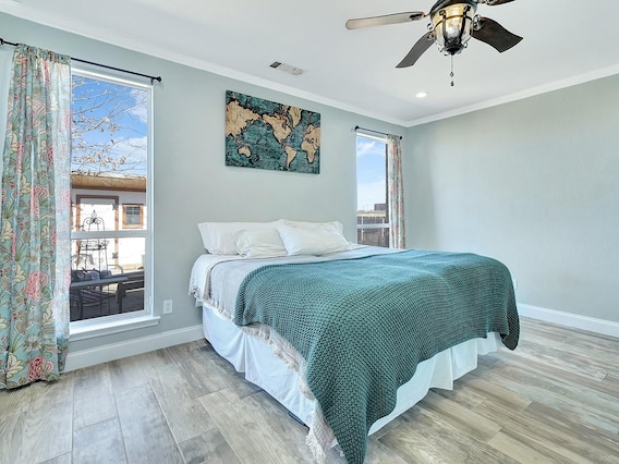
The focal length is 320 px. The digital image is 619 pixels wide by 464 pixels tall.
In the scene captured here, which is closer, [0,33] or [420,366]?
[420,366]

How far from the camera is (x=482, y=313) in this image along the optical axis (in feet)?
7.04

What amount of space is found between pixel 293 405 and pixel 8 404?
1.78m

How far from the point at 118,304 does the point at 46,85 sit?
1748mm

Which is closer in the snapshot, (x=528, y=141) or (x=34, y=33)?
(x=34, y=33)

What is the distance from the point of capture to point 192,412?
6.25ft

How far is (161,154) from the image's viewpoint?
2.86 meters

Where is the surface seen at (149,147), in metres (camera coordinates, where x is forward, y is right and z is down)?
(2.85, -1.40, -0.74)

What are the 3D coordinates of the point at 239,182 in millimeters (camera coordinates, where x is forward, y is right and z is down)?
(3305, -721, -513)

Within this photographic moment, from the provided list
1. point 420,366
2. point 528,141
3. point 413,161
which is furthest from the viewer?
point 413,161

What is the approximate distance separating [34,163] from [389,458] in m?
2.85

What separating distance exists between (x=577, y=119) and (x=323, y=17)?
290 centimetres

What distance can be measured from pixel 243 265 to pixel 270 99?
6.61ft

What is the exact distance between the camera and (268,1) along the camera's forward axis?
215 cm

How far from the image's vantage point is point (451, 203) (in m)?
4.40

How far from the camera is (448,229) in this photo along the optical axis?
4.45 meters

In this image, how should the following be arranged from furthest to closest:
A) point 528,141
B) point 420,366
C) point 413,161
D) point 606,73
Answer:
point 413,161
point 528,141
point 606,73
point 420,366

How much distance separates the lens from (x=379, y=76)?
10.7ft

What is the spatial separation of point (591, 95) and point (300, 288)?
3680 millimetres

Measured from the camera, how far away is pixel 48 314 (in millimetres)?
2270

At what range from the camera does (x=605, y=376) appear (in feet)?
7.31

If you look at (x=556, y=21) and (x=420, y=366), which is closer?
(x=420, y=366)

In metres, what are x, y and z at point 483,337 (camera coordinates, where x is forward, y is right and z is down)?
(2.13, 1.20, 0.72)
